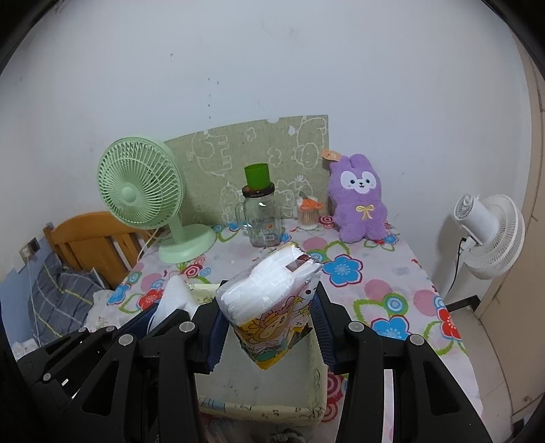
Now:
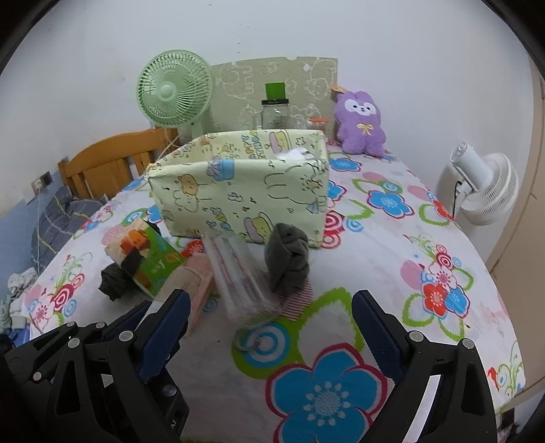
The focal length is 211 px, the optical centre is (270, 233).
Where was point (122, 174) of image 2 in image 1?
[107, 252]
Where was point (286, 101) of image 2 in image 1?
[271, 189]
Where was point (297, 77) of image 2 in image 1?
[281, 145]
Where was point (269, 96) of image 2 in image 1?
[251, 186]
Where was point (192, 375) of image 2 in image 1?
out of view
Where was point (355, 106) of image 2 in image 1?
[352, 181]
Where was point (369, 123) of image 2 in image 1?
[370, 203]
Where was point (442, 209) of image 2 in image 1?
[448, 322]
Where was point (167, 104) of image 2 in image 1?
[134, 208]
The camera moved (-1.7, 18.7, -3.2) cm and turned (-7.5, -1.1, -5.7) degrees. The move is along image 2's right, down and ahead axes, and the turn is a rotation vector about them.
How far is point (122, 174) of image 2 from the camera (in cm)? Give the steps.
In image 1: (107, 252)
Lens distortion: too large to triangulate
Depth by eye ≈ 75.3 cm
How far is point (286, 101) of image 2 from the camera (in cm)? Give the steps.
In image 1: (271, 189)
Lens distortion: too large to triangulate
Depth by eye ≈ 45.4 cm
